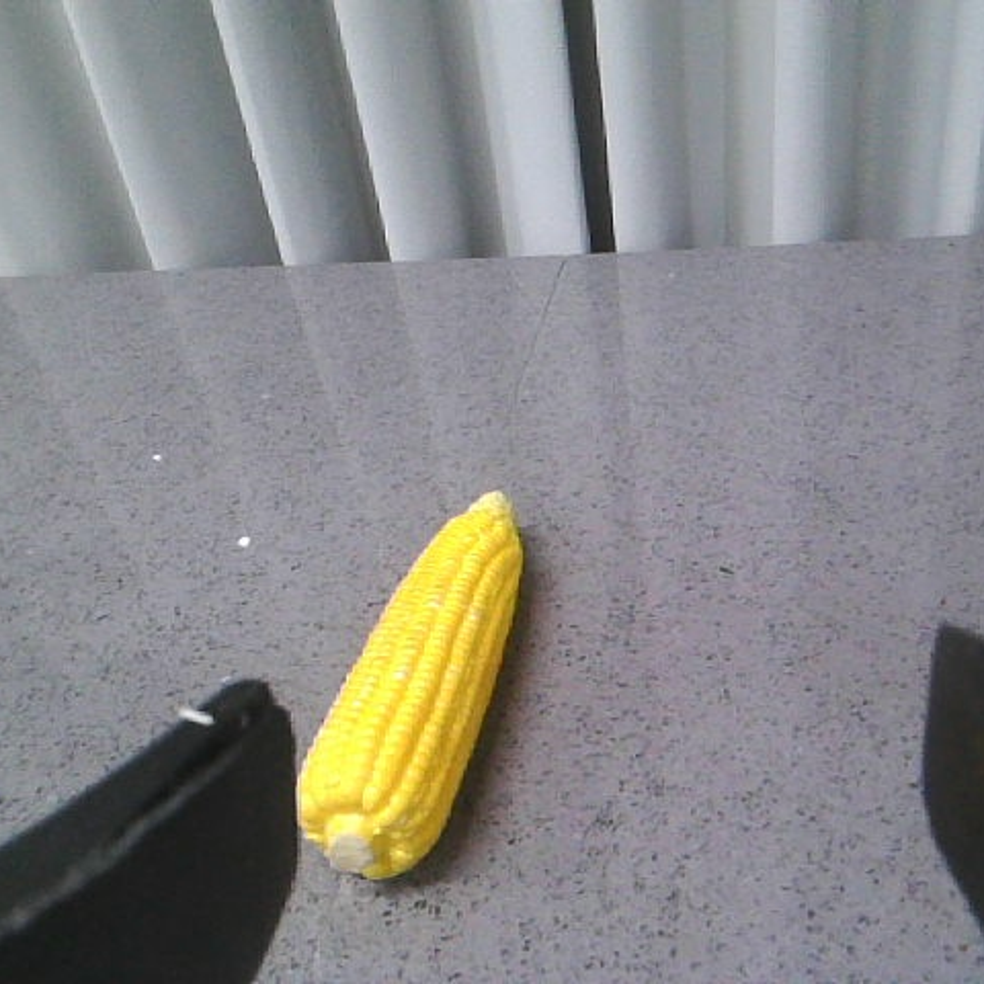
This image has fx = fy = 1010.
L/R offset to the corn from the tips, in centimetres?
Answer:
6.8cm left.
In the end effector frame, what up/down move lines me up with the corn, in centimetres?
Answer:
12.0cm down.
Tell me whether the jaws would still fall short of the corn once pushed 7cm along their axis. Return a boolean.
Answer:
True
